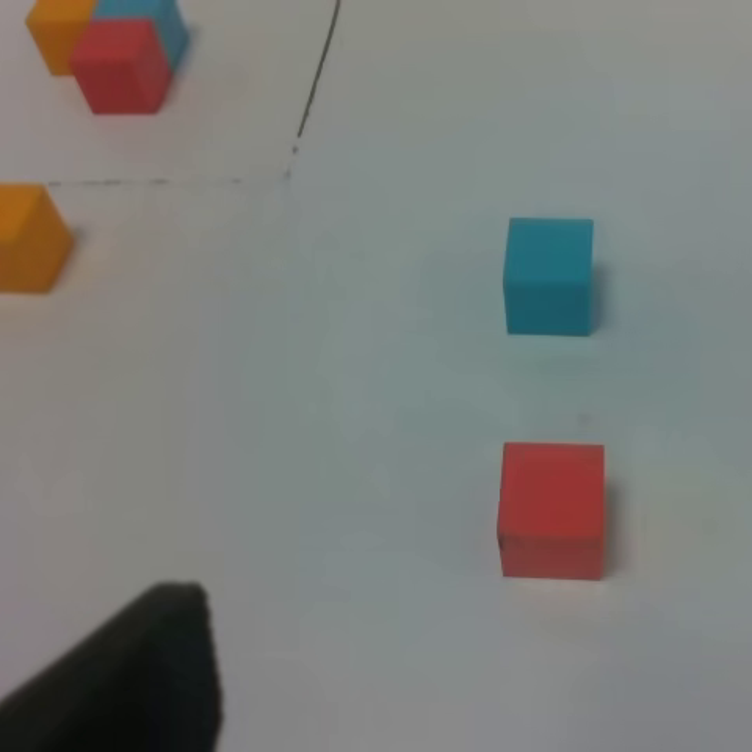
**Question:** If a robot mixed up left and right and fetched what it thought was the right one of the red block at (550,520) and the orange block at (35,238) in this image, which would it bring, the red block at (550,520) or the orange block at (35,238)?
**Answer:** the orange block

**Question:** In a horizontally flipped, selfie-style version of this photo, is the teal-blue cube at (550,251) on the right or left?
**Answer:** left

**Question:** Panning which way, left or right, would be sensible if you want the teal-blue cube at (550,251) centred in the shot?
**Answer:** right

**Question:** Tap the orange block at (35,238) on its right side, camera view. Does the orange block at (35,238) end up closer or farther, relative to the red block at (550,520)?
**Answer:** farther

